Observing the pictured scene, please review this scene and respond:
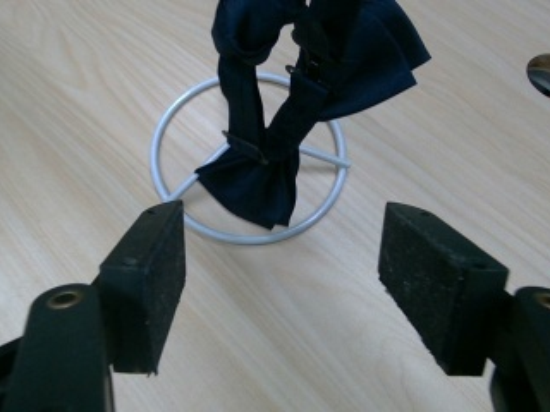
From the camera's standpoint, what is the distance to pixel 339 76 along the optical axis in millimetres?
154

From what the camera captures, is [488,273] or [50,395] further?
[488,273]

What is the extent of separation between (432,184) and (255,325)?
0.155 metres

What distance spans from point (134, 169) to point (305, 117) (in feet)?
0.462

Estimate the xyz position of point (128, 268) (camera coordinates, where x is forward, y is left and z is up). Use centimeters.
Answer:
(6.6, 2.6, -1.1)

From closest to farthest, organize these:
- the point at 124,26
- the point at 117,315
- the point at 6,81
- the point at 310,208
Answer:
the point at 117,315 → the point at 310,208 → the point at 6,81 → the point at 124,26

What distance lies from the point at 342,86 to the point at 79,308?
132 millimetres

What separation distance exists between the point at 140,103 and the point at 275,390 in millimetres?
219

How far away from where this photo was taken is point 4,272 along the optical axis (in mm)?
220

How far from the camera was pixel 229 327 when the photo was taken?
0.217m

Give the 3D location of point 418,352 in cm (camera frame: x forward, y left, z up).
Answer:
(22.0, -8.2, -8.5)

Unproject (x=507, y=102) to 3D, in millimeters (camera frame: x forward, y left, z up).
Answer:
(299, -179, 80)

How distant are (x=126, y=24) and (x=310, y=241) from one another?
241 millimetres

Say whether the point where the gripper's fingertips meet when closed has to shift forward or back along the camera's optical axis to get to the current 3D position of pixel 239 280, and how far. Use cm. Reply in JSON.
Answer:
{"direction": "forward", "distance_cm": 11.6}

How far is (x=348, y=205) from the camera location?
255 millimetres

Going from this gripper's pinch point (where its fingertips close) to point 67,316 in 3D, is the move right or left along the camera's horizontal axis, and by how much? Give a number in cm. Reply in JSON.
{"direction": "left", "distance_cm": 3.5}

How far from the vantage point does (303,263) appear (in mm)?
236

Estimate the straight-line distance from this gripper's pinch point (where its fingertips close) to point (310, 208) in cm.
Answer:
14.1

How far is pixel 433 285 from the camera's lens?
7.9cm

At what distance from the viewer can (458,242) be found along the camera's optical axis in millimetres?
80

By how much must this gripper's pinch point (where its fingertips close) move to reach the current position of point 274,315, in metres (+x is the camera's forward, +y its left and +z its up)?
(0.110, 0.002, -0.058)

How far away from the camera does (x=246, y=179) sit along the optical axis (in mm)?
229

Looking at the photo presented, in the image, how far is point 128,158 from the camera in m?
0.257

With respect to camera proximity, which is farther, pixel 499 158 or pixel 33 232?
pixel 499 158

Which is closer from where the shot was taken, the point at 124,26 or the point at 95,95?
the point at 95,95

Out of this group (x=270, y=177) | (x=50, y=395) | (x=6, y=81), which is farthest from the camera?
(x=6, y=81)

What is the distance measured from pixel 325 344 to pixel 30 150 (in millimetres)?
240
